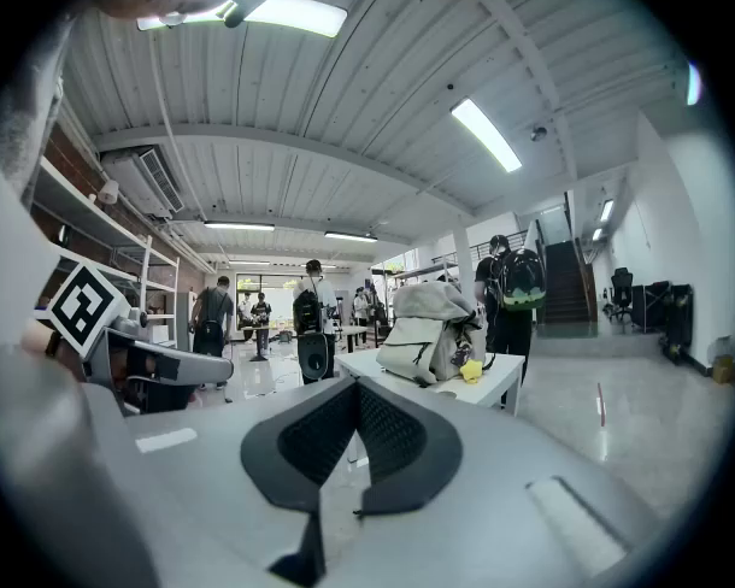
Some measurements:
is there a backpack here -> yes
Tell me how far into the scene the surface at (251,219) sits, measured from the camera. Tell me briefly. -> Along the camera's viewing axis, the surface at (251,219) is 2.84m out.
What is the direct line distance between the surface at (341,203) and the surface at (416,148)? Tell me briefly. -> The actual distance between the surface at (341,203) and the surface at (416,148) is close to 1.54m.
